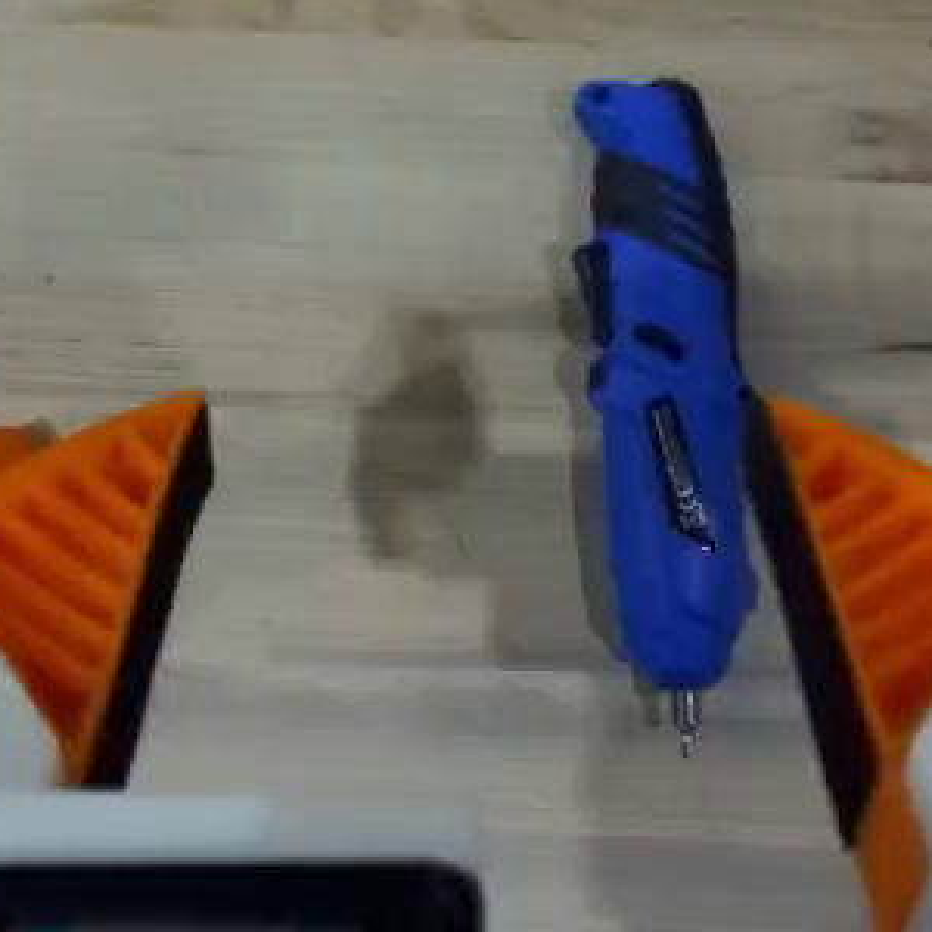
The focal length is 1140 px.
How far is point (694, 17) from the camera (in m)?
0.419
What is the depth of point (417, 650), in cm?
41.5
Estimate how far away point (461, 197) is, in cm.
41.8
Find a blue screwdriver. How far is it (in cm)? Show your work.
Position in the image: (657, 262)
Opposite edges: (642, 84), (687, 754)
Apparent span = sqrt((687 - 642)^2 + (754 - 84)^2) = 672 px
Real span: about 23.5 cm
Depth = focal length * real span / apparent span = 1140 * 23.5 / 672 = 39.9 cm
